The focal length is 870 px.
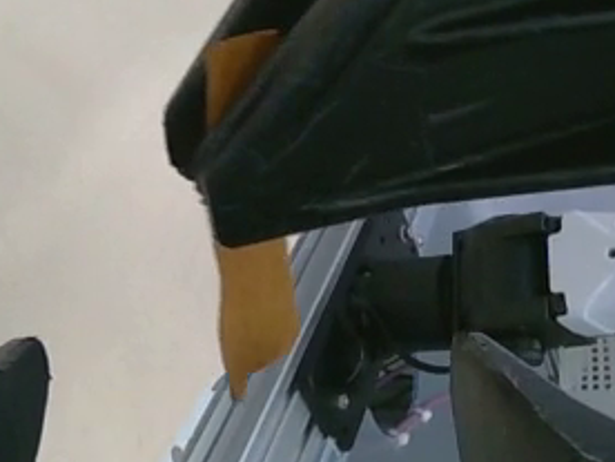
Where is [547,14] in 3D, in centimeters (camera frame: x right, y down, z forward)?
(3.0, -2.7, 10.9)

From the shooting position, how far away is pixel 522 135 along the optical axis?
120 millimetres

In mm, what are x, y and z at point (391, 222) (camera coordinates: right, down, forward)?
(61, -7, 638)

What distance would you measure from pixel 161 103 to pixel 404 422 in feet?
1.031

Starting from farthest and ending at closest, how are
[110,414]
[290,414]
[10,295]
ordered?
[290,414] > [110,414] > [10,295]

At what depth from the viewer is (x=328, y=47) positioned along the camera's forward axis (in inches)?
4.15

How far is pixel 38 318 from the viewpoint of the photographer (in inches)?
13.31

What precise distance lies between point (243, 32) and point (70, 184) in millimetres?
254

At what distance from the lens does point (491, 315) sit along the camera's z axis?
505mm

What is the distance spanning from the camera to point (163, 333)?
1.335 ft

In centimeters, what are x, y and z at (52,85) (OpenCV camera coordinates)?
(-10.6, -6.0, 35.7)

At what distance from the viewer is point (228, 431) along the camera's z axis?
44.7 centimetres

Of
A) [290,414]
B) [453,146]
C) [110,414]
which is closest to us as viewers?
[453,146]

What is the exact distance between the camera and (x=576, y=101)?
119mm

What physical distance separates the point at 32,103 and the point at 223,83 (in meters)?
0.255

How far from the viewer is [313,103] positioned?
0.355 ft

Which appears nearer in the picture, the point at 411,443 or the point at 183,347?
the point at 183,347

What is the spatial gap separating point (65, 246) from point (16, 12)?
0.096 metres

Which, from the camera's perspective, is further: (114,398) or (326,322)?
(326,322)

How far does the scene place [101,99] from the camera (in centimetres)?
38.4

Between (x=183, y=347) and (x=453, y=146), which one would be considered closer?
(x=453, y=146)

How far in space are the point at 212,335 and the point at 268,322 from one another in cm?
31.4

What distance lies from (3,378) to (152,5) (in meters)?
0.330
